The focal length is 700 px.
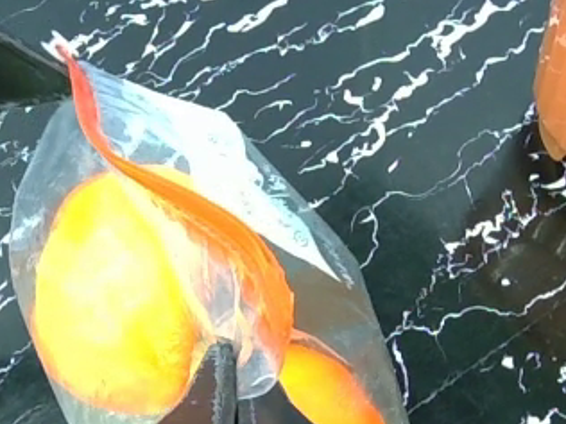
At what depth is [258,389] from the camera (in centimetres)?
11.5

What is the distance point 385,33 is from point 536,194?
0.534ft

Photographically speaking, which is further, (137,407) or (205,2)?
(205,2)

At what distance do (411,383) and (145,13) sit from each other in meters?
0.35

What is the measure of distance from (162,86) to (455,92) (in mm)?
204

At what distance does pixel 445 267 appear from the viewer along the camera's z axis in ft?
1.37

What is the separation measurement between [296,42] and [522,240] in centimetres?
21.6

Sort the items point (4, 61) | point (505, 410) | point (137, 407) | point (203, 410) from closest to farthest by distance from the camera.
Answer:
point (203, 410), point (137, 407), point (4, 61), point (505, 410)

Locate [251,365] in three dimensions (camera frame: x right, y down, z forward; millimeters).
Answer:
(-6, 29, 129)

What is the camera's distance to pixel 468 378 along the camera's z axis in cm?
38.1

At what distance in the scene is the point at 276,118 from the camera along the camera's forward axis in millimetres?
486

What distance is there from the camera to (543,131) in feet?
1.49

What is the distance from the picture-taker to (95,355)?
0.20 m

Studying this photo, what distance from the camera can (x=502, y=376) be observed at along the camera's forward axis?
0.38 m

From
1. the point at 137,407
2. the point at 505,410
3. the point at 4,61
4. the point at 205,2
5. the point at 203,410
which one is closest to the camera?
the point at 203,410

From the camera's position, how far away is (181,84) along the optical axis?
510mm

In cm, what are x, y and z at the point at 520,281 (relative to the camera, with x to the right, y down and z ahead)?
(13.6, 4.1, 40.8)

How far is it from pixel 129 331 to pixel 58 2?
449 mm

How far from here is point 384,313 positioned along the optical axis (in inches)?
15.95

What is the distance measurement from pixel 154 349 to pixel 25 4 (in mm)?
469

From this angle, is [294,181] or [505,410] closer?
[505,410]

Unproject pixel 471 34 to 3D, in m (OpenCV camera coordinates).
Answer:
(0.131, -0.123, 0.509)
